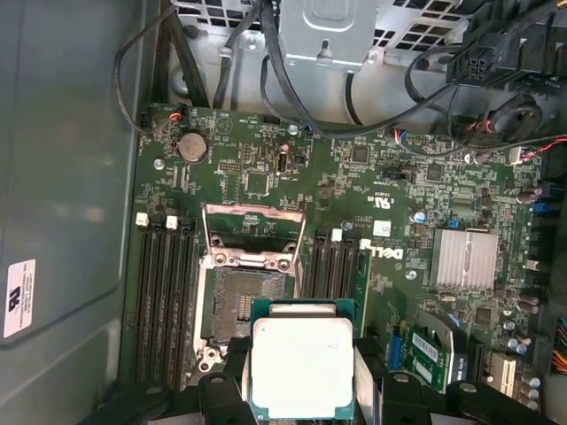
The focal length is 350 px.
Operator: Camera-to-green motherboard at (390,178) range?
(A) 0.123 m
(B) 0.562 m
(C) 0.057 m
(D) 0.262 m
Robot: D
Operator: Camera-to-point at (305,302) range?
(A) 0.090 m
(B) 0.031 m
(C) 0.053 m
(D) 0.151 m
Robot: D
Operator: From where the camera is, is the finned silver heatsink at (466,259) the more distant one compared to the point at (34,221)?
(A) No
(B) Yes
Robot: B
